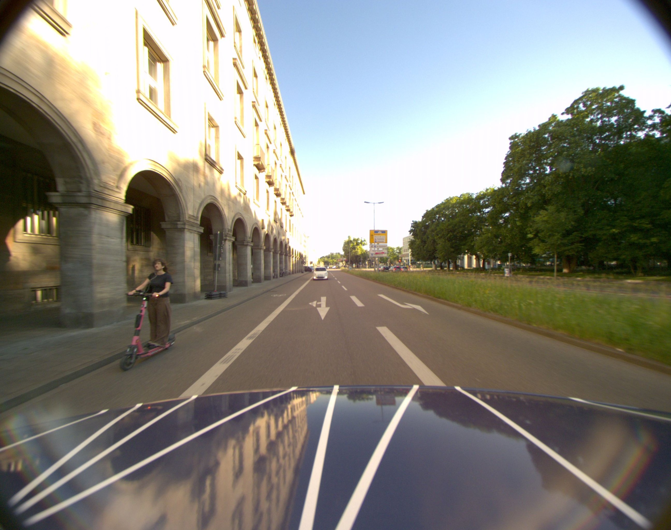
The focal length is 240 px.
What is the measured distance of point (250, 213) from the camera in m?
17.0

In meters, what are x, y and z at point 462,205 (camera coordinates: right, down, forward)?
(23.65, -11.64, 44.15)

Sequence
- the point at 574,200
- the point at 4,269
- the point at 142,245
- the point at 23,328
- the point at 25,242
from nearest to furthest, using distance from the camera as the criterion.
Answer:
the point at 23,328
the point at 4,269
the point at 25,242
the point at 142,245
the point at 574,200

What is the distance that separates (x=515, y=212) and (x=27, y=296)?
3763 cm

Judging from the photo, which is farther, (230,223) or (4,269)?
(230,223)

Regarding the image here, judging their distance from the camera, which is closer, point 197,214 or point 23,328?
point 23,328

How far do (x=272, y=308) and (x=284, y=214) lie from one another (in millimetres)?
23378

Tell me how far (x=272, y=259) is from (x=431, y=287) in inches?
681

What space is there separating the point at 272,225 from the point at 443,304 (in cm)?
1944

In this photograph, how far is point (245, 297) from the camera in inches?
474

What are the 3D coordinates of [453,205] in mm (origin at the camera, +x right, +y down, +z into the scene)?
(22935, -12133, 46273)

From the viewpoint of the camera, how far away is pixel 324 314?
808cm

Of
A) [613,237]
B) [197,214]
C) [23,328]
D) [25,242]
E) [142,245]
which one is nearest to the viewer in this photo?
[23,328]

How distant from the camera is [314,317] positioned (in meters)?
7.67

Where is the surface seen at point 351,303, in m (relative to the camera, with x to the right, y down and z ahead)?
(0.64, 1.56, 10.22)

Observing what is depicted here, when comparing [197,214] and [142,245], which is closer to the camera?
[197,214]

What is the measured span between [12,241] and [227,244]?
23.4ft

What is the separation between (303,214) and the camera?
57.4 m

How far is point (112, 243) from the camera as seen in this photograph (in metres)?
5.97

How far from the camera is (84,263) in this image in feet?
17.5

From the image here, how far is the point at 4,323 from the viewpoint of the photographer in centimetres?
617

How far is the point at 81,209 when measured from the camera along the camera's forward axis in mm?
5233

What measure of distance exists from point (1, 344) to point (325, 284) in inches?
657
